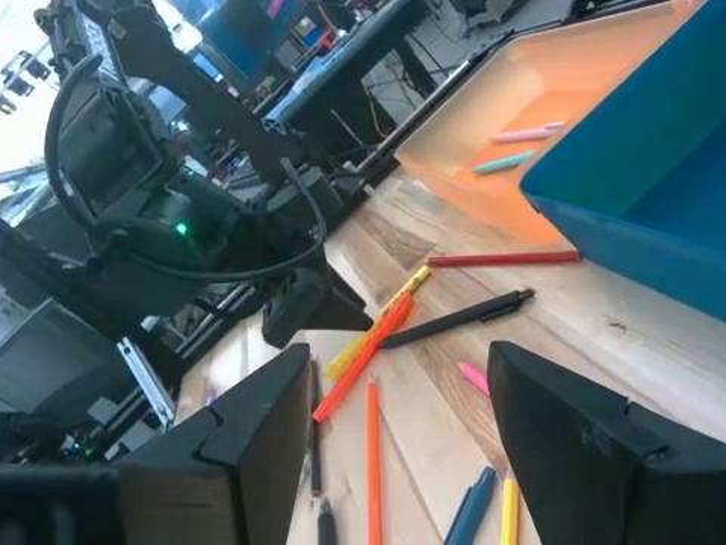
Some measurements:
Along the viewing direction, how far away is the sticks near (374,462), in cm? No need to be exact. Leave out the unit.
33
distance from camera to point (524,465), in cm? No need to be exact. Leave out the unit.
9
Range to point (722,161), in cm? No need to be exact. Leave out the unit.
31
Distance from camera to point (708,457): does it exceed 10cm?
No
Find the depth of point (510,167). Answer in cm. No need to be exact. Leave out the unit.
49
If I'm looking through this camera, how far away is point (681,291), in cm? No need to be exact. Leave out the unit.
24
